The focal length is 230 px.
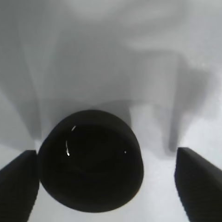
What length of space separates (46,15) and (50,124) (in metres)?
0.06

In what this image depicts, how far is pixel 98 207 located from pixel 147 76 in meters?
0.07

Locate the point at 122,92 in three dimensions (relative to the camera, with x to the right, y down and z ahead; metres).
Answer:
(0.006, -0.011, 0.131)

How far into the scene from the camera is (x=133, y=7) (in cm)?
11.3

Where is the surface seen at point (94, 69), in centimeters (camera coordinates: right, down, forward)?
(-0.9, -2.3, 12.6)

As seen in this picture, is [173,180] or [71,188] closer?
[173,180]

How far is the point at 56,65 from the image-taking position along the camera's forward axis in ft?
0.41

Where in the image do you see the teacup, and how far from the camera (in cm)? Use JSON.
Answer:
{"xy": [91, 162], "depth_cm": 12.9}

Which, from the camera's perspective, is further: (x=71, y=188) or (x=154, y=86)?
(x=154, y=86)

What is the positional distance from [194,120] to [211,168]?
0.138 feet

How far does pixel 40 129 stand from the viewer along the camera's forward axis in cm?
14.3

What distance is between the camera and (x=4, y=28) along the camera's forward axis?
118 millimetres

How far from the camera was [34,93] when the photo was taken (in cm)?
13.3

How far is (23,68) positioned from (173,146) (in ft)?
0.33

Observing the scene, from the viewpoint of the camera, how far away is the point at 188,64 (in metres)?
0.12

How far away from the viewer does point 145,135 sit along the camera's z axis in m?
0.14

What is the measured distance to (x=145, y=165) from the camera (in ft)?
0.34
